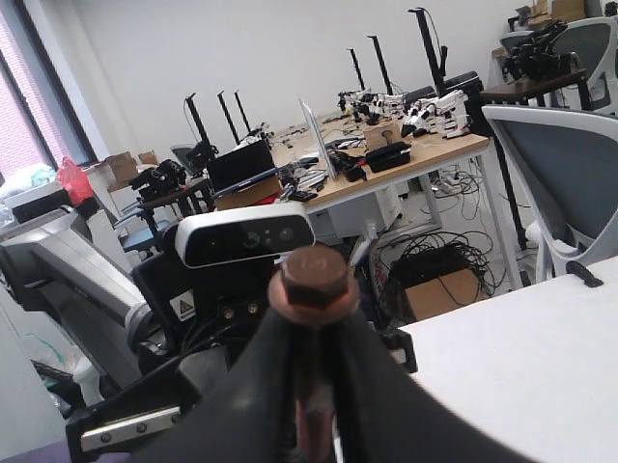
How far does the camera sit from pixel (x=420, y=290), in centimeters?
I'd estimate 204.3 cm.
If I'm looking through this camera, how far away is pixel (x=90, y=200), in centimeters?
Estimated at 339.8 cm.
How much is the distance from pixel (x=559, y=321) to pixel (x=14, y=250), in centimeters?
Close to 71.9 cm.
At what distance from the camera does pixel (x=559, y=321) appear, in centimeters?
I'd say 69.5 cm.
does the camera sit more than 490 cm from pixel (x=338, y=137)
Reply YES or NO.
NO.
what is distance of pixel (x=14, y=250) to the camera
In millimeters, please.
Roughly 529 mm from the viewpoint.
